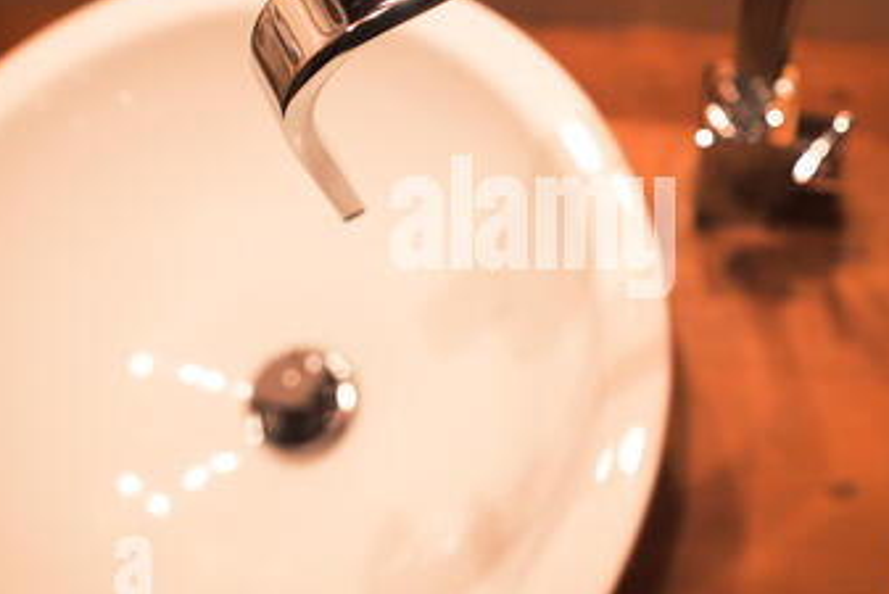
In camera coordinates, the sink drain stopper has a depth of 69.0 centimetres.
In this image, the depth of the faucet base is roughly 70.8 centimetres.
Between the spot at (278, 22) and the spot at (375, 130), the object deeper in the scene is the spot at (375, 130).
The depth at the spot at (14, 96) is 65.8 centimetres.
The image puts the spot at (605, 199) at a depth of 61.4 centimetres.
